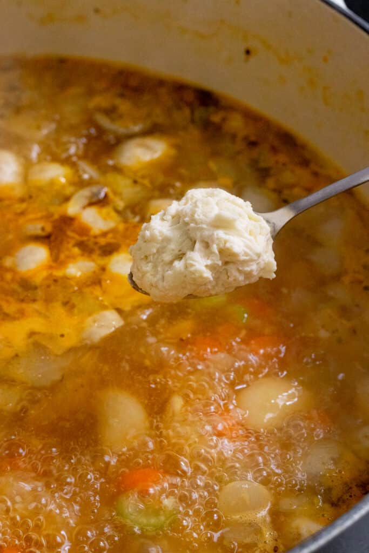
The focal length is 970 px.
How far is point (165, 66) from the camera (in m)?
0.520
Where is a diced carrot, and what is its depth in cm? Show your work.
Location: (140, 480)
Opposite edges: (118, 484), (162, 476)
Span in the image = √((162 - 118)² + (484 - 476)²) = 45 px
Real span ≈ 1.8 cm
Distance from the camera = focal length × real span / span in the image = 970 × 1.8 / 45 = 38.8 cm
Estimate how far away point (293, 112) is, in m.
0.499
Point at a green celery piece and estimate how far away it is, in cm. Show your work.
Location: (143, 513)
Opposite edges: (116, 505), (170, 523)
Span in the image = √((170 - 116)² + (523 - 505)²) = 57 px
Real span ≈ 2.2 cm
Distance from the camera = focal length × real span / span in the image = 970 × 2.2 / 57 = 37.4 cm
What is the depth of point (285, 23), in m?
0.472
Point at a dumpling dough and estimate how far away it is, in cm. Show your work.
Location: (202, 248)
Opposite edges: (132, 264), (269, 231)
Span in the image = √((269 - 132)² + (264 - 231)²) = 141 px
Real span ≈ 5.4 cm
Distance from the camera = focal length × real span / span in the image = 970 × 5.4 / 141 = 37.1 cm
